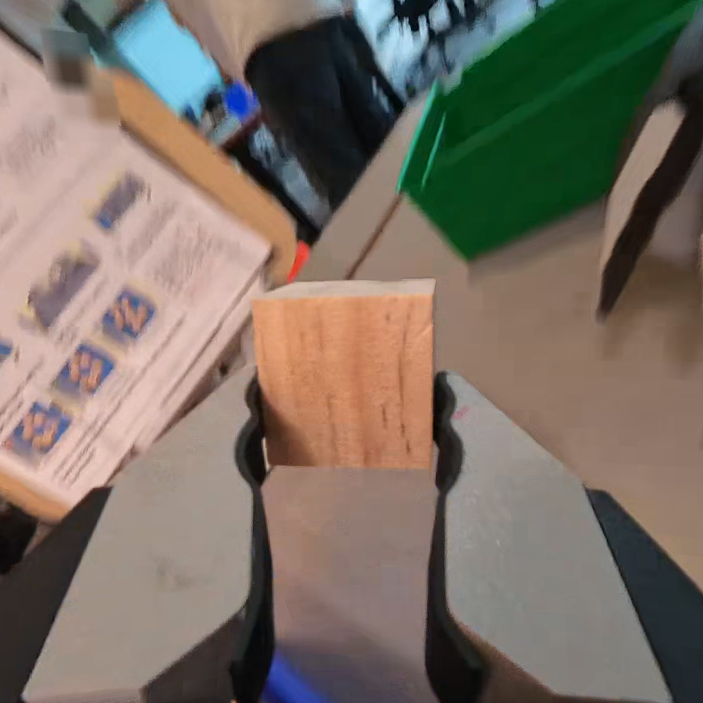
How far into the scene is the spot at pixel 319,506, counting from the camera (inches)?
It's roughly 17.7 inches from the lens.
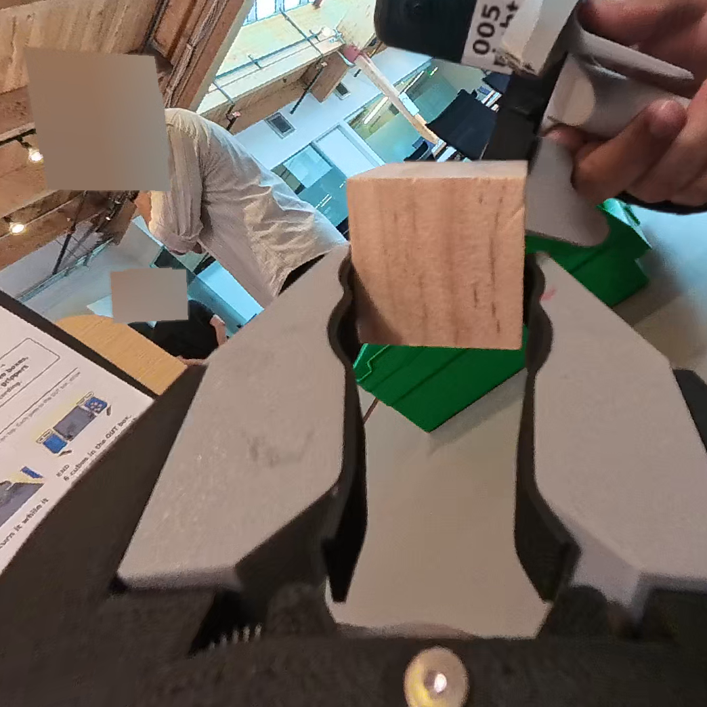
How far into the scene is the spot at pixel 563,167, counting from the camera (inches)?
It's roughly 8.4 inches from the lens.
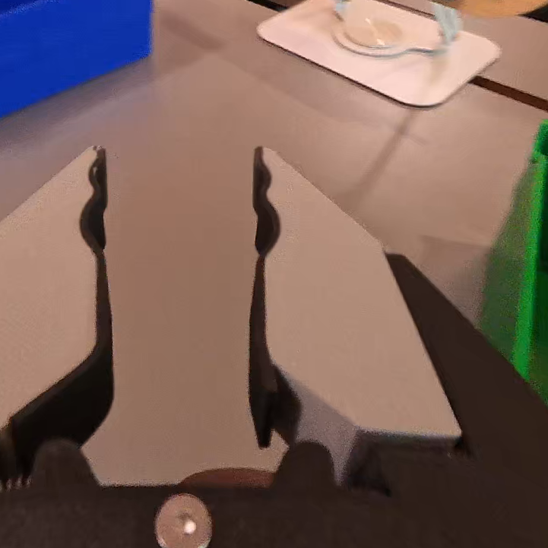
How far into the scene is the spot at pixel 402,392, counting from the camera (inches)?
It's roughly 3.0 inches from the lens.
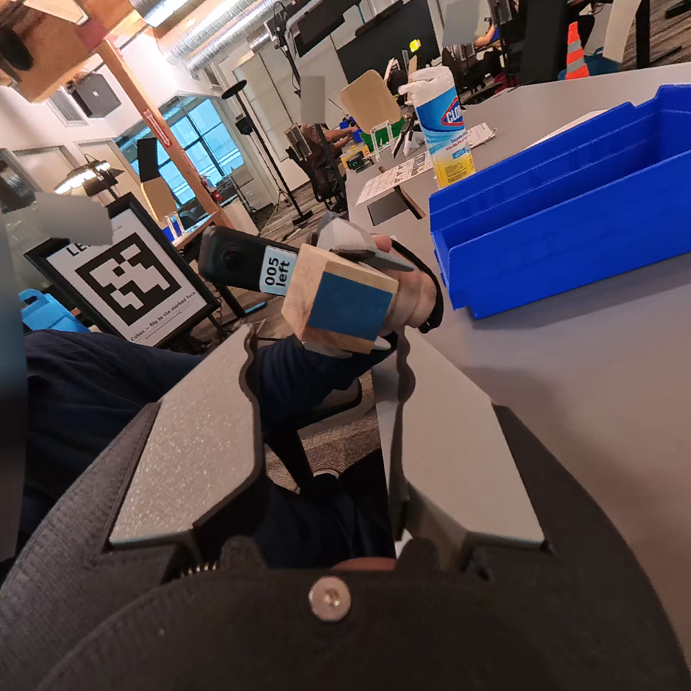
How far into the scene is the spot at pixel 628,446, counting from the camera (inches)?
It's roughly 9.5 inches from the lens.
